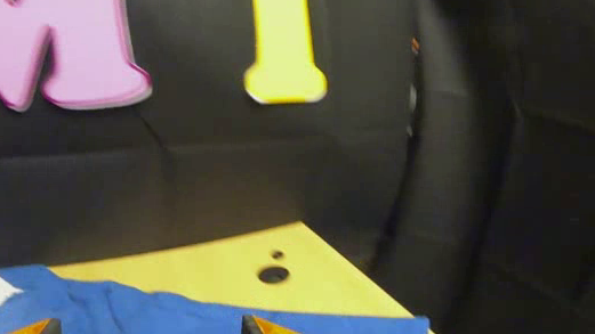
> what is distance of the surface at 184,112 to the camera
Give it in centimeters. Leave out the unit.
52.4
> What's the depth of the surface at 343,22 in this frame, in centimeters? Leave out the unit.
67.2
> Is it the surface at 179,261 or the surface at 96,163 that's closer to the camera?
surface at 96,163
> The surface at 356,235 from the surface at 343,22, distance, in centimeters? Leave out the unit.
54.3
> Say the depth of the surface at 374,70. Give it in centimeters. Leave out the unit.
74.7
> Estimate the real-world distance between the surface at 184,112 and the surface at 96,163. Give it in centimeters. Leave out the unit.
16.0
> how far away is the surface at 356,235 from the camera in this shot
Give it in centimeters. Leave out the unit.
89.1
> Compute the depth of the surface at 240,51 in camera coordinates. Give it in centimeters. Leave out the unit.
55.5
